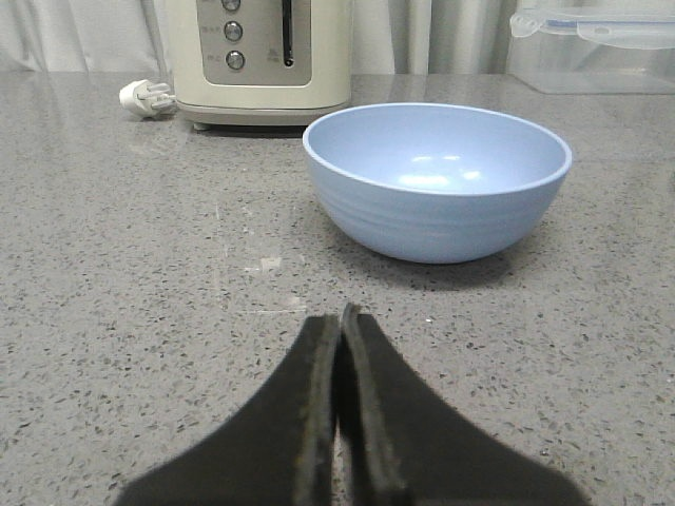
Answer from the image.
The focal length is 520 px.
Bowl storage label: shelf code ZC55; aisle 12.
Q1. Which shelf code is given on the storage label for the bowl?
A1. The shelf code given for the bowl is ZC55.

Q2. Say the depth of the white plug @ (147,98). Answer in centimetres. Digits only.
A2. 46.0

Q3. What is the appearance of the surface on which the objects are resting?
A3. A speckled, greyish-brown countertop

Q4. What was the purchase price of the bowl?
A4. The photo cannot show that.

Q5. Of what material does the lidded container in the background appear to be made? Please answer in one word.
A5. Plastic

